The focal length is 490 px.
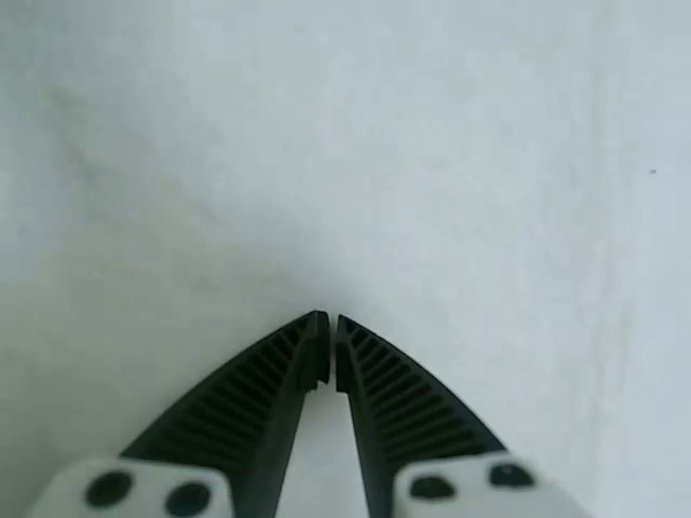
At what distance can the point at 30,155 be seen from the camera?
0.12 m

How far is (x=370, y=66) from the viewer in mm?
117

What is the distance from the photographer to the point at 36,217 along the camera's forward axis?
122mm

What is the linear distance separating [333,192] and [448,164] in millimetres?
29

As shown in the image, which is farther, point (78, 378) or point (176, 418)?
point (78, 378)

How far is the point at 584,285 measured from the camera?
0.410 ft

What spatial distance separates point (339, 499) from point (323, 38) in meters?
0.13

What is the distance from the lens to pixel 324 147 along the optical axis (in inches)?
4.71

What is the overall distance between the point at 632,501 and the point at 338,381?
3.65 inches

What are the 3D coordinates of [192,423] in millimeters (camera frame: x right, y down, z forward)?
(-26, 30, 87)

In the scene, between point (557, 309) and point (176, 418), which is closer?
point (176, 418)

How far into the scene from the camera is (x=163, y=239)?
123mm

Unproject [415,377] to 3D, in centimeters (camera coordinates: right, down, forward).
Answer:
(1.6, 2.6, 10.1)

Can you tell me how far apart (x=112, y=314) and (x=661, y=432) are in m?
0.15

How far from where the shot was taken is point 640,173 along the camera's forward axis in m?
0.12

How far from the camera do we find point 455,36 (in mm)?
116

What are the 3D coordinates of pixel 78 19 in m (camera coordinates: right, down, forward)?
(-0.061, -0.055, 0.116)

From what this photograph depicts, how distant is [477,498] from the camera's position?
6.9 cm

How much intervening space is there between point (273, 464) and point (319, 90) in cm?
8.3

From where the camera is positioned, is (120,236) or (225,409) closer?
(225,409)

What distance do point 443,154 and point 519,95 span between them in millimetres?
23
